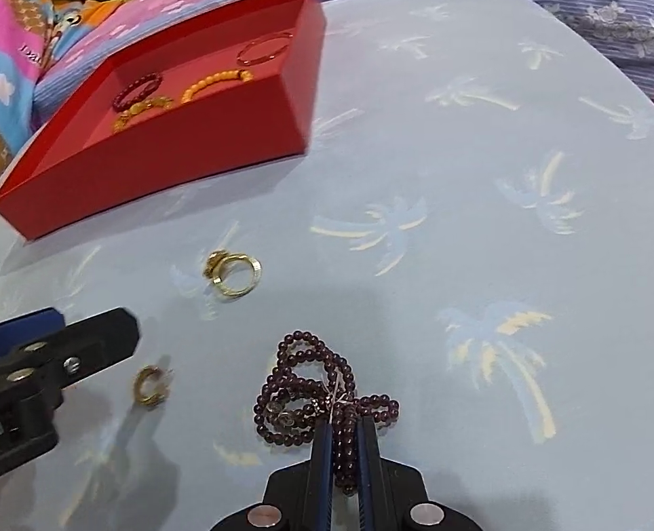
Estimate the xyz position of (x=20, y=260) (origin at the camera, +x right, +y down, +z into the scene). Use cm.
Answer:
(-24.3, -1.4, 26.9)

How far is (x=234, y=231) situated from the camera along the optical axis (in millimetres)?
206

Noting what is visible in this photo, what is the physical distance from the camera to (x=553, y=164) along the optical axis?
18.2 centimetres

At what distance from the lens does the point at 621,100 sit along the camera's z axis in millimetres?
205

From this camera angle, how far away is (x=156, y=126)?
0.207m

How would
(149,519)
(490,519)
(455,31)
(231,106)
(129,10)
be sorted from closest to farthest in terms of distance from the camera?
(490,519) → (149,519) → (231,106) → (455,31) → (129,10)

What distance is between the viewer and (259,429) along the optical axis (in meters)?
0.139

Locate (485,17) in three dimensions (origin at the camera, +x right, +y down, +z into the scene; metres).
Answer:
(0.135, -0.229, 0.311)

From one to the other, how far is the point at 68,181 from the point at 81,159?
0.024 metres

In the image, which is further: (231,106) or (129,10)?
(129,10)

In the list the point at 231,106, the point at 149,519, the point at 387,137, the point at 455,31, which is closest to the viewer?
the point at 149,519

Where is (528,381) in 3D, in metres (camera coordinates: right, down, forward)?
(0.068, 0.037, 0.125)

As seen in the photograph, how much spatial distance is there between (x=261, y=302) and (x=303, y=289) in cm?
1.9

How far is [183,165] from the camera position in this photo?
231 millimetres

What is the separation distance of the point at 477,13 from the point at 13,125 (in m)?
0.618

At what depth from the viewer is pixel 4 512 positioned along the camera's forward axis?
14.2 cm

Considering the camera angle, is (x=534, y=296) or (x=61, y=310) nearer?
(x=534, y=296)

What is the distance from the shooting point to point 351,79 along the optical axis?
274 mm

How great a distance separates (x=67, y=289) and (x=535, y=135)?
0.282 metres

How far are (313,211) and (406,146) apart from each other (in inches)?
2.44

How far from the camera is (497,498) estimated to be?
0.345ft

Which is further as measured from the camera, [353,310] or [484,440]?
[353,310]
